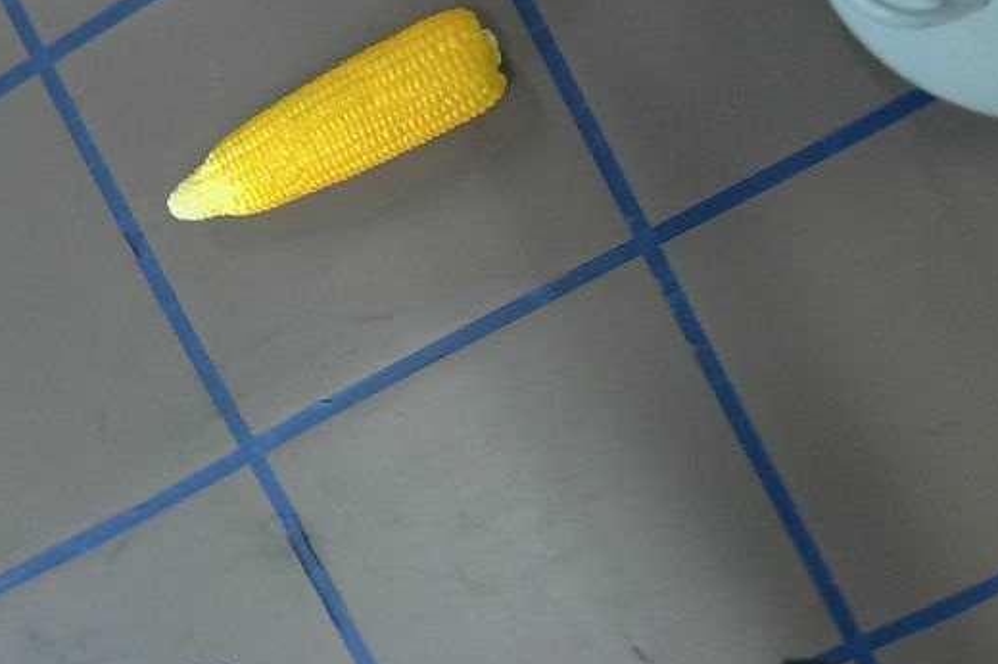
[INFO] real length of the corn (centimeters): 18.5
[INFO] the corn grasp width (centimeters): 4.8
